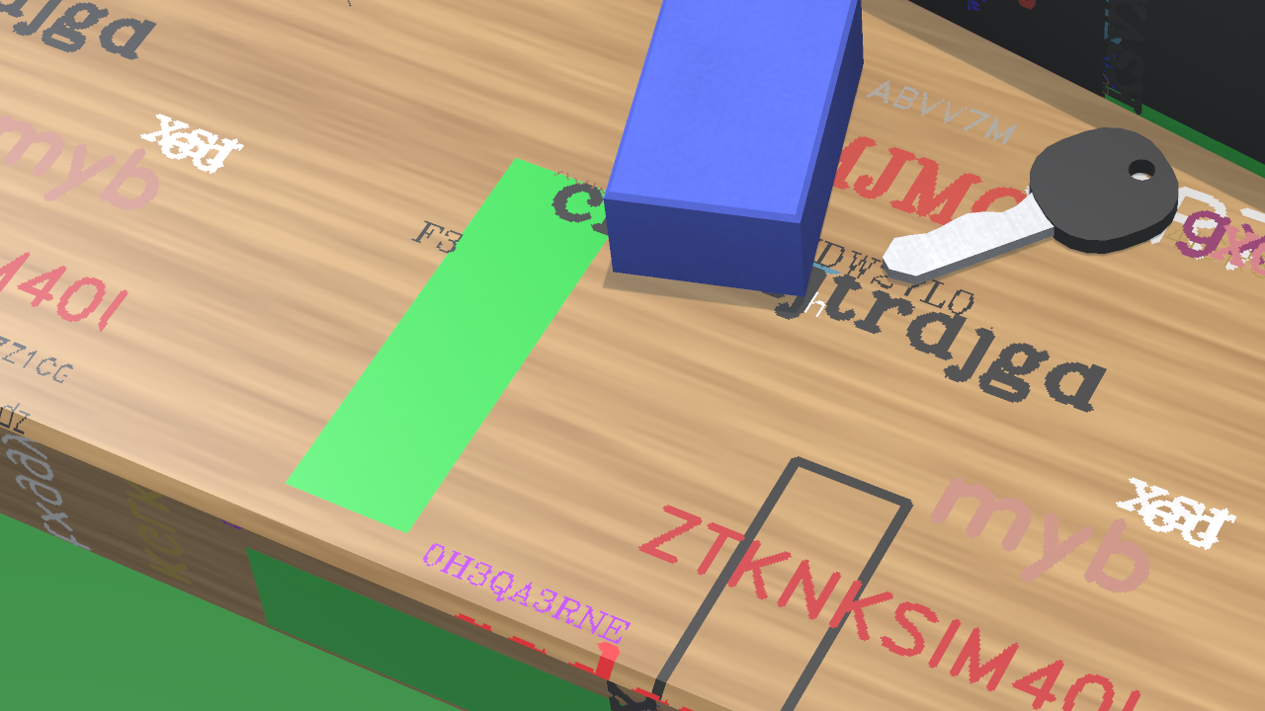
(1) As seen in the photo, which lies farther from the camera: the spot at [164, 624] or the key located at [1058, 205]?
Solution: The spot at [164, 624] is the more distant one.
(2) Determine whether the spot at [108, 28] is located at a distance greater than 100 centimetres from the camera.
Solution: No
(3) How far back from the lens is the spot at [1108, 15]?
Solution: It's about 52.7 centimetres away.
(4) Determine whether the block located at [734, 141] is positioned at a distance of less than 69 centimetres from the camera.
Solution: Yes
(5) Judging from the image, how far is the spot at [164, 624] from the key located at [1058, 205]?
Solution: I'd say 86.8 centimetres.
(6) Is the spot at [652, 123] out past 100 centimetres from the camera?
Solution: No
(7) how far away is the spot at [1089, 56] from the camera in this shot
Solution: 53.7 centimetres or so.
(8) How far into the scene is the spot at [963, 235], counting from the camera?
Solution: Somewhere near 52.5 centimetres.
